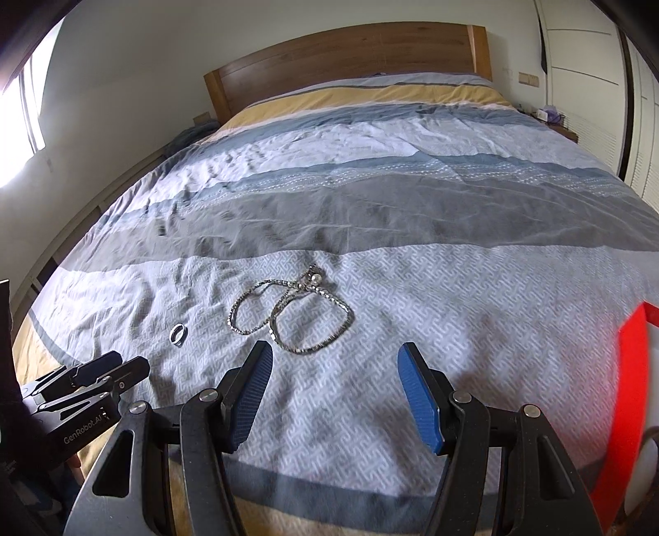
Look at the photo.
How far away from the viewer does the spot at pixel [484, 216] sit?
Approximately 214mm.
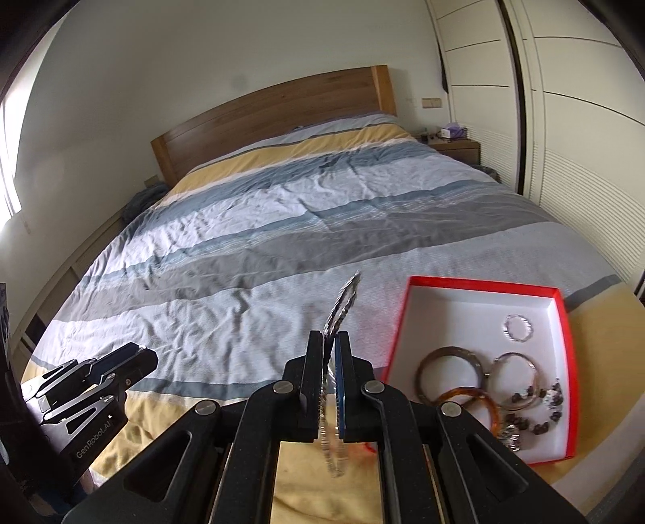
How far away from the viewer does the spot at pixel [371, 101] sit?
Approximately 1399mm.
